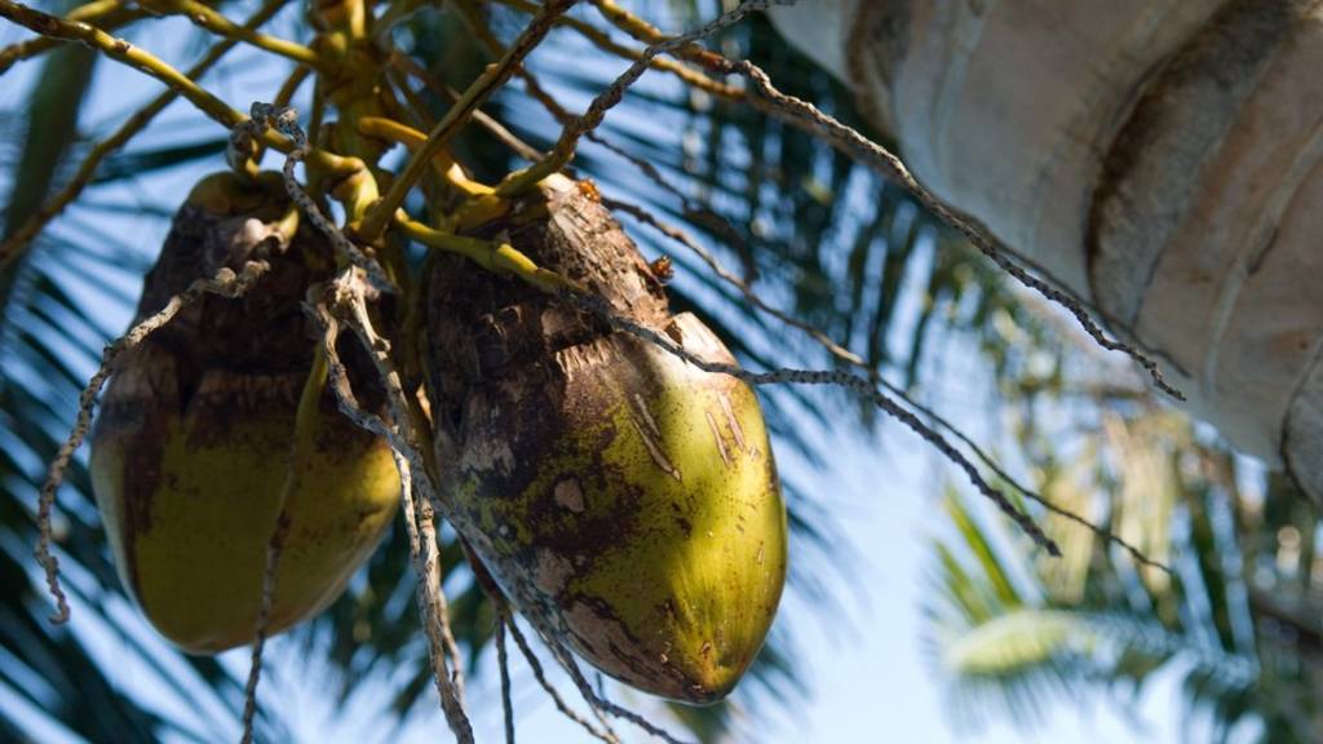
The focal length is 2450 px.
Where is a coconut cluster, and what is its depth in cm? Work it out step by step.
Pixel: (510, 425)
Edges: (109, 393), (781, 505)
Size in pixels = sqrt((781 - 109)^2 + (505 - 393)^2) = 681 px
Real size ≈ 30.3 cm
Depth = focal length * real size / size in pixels = 2450 * 30.3 / 681 = 109.0 cm
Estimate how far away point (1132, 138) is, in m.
1.176
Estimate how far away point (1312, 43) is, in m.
1.110
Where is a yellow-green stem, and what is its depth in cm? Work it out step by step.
Pixel: (486, 255)
Edges: (395, 221), (579, 287)
Size in pixels = sqrt((579 - 395)^2 + (287 - 221)^2) = 195 px
Real size ≈ 8.6 cm
Depth = focal length * real size / size in pixels = 2450 * 8.6 / 195 = 108.1 cm
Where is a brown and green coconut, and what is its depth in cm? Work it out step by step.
Pixel: (606, 456)
Edges: (491, 225), (721, 694)
Size in pixels = sqrt((721 - 491)^2 + (694 - 225)^2) = 522 px
Real size ≈ 22.3 cm
Depth = focal length * real size / size in pixels = 2450 * 22.3 / 522 = 104.7 cm
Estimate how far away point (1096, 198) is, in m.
1.202
